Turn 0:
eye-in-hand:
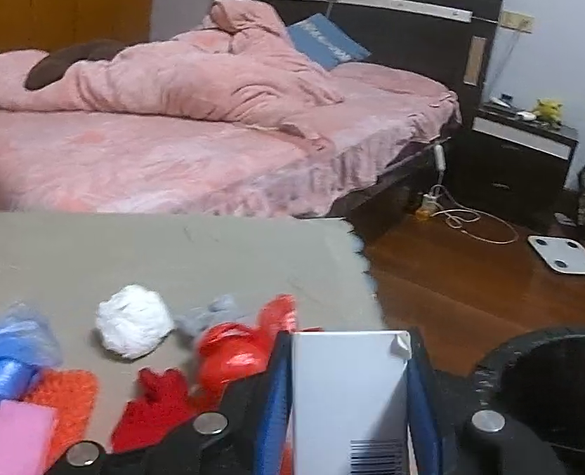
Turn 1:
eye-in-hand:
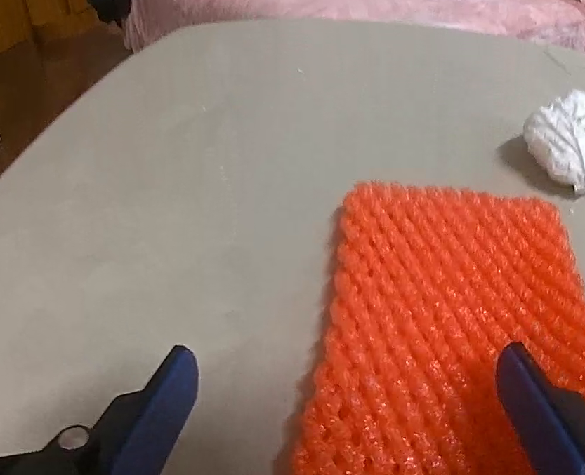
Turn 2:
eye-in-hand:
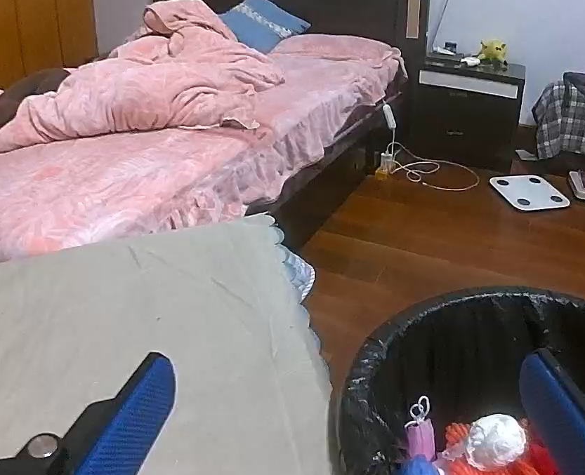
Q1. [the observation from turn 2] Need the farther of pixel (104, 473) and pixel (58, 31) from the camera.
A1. Pixel (58, 31)

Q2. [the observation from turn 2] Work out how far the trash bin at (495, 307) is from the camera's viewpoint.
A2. 0.412 m

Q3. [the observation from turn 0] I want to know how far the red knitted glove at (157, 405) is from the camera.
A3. 0.248 m

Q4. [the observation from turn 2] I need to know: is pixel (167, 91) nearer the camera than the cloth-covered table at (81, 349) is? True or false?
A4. False

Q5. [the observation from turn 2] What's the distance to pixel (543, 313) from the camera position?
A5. 0.400 m

